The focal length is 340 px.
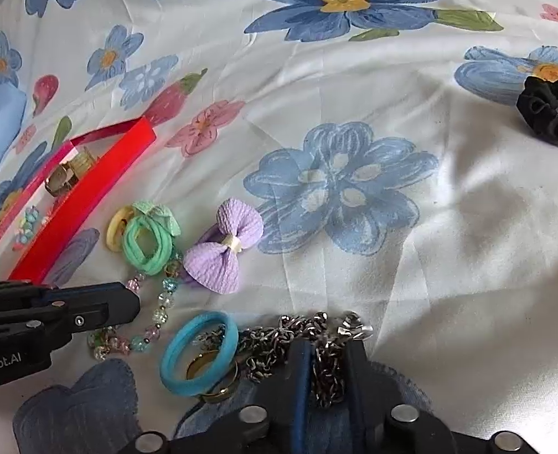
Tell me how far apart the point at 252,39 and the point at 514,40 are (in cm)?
31.5

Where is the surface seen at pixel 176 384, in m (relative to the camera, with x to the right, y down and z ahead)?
(-0.041, 0.058, 0.116)

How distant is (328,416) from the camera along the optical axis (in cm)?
9.9

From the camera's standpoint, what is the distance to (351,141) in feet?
0.660

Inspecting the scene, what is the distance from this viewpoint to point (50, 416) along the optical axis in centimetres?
12.2

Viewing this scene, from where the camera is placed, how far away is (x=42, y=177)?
0.391 meters

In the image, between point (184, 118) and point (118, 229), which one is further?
point (184, 118)

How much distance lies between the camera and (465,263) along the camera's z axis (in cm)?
12.1

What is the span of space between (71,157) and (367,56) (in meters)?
0.406

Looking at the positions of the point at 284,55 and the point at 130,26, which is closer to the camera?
the point at 284,55

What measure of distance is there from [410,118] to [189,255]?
0.509 ft

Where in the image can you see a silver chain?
[284, 341]

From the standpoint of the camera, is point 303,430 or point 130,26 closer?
point 303,430

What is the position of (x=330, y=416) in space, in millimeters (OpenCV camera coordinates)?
(16, 62, 98)

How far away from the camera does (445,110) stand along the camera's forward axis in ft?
0.622

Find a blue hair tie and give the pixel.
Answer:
[198,357]

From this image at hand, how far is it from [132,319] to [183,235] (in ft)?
0.189

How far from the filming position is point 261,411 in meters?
0.075

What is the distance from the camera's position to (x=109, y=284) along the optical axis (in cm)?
16.3
